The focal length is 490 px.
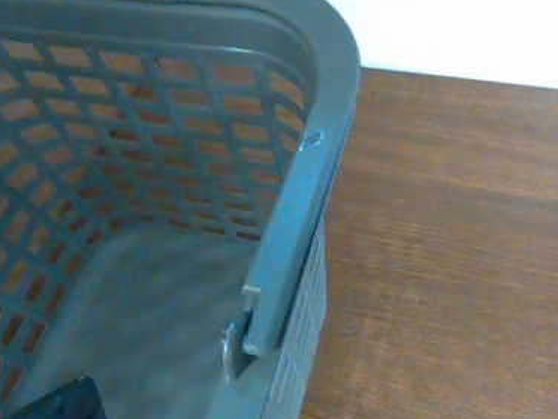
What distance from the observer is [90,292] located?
47.5 cm

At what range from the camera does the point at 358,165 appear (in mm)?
520

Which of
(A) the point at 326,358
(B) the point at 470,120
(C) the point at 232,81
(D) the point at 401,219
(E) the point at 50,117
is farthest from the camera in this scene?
(B) the point at 470,120

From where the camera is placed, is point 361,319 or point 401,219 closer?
point 361,319

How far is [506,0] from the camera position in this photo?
46.2 centimetres

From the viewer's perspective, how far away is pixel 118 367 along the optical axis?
0.432 metres

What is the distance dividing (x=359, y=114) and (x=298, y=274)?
1.381ft

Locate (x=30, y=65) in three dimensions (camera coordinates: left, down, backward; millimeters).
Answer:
(160, -94, -344)

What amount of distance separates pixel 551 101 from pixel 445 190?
0.170 metres

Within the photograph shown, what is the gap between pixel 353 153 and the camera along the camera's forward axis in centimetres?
53.0

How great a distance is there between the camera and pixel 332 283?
17.93 inches

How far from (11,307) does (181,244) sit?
0.478 feet

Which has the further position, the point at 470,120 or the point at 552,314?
the point at 470,120

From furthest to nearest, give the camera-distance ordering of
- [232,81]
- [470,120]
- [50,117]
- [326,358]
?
[470,120]
[326,358]
[50,117]
[232,81]

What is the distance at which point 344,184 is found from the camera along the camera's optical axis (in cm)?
51.1

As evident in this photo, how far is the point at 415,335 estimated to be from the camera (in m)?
0.412

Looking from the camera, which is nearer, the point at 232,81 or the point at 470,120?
the point at 232,81

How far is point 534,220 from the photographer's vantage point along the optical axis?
44.2cm

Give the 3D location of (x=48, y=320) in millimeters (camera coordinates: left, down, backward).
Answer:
(200, 99, -453)

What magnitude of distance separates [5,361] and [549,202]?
1.648 ft

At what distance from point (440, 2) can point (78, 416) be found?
1.684 feet

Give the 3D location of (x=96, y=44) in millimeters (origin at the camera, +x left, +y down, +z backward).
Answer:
(106, -97, -307)

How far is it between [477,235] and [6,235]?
402 millimetres
